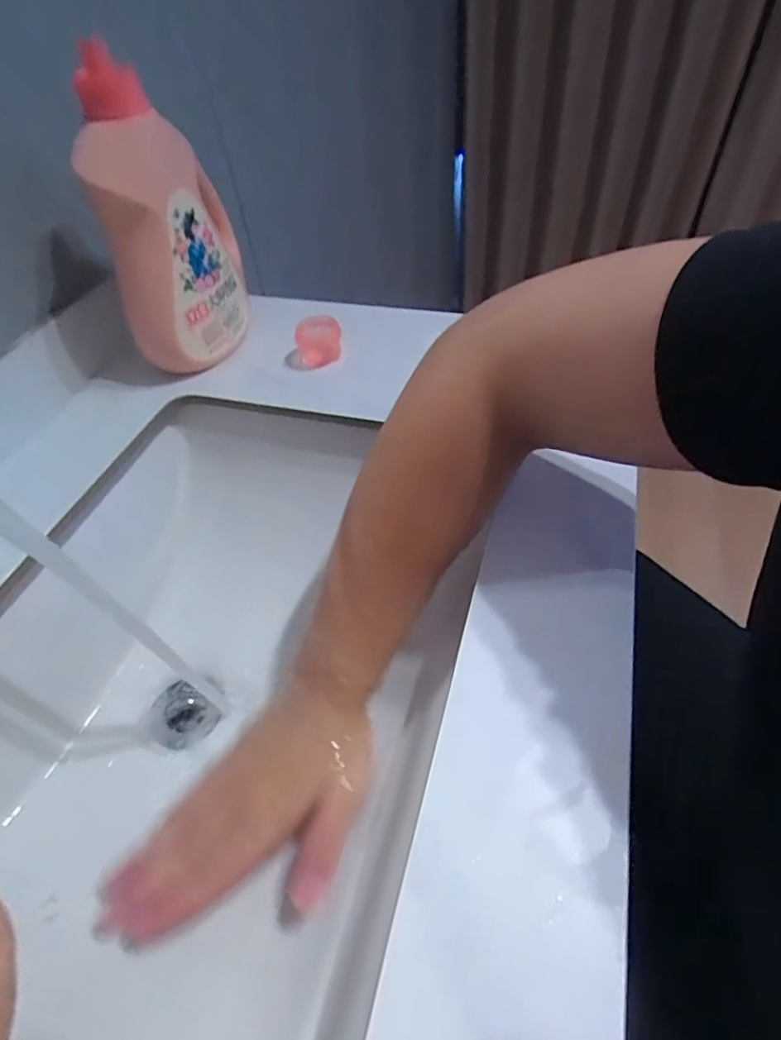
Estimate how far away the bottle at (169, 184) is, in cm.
45.9
